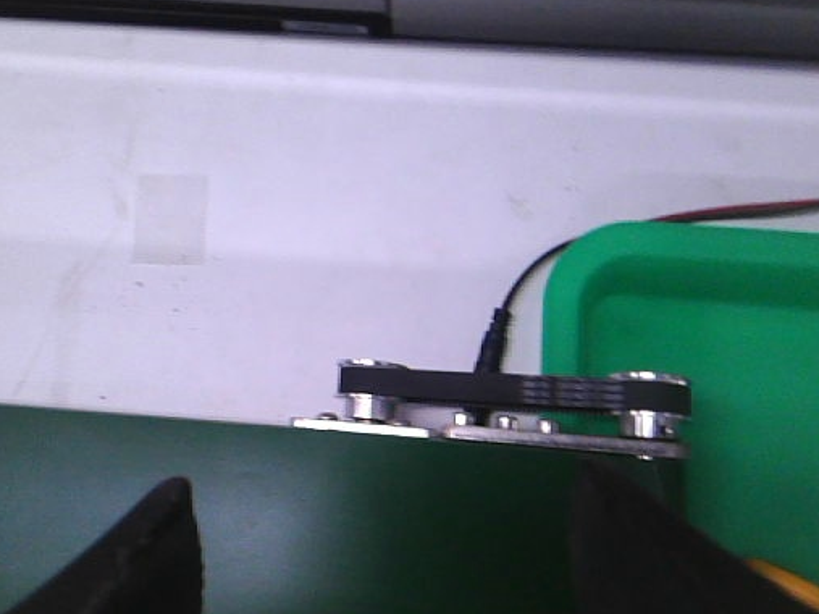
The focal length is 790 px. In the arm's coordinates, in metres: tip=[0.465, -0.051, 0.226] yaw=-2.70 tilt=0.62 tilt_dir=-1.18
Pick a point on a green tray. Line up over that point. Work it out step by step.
Green tray: at (777, 322)
Where the gripper would land: (380, 528)
Gap right in the image ~ 0.161 m
Gap up in the image ~ 0.076 m
Image right, in the arm's axes = (cos(yaw), sin(yaw)) = (cos(-2.70), sin(-2.70)) = (-0.904, -0.427)
Image up, in the arm's axes = (-sin(yaw), cos(yaw)) = (0.427, -0.904)
Move = gap right * image right + gap up * image up = 0.161 * (-0.904, -0.427) + 0.076 * (0.427, -0.904) = (-0.113, -0.137) m
New position = tip + move = (0.465, -0.051) + (-0.113, -0.137) = (0.352, -0.188) m
Length of the move = sqrt((-0.113)**2 + (-0.137)**2) = 0.178 m
Lined up before the move (within 0.02 m)? 0.178 >= 0.02, so no
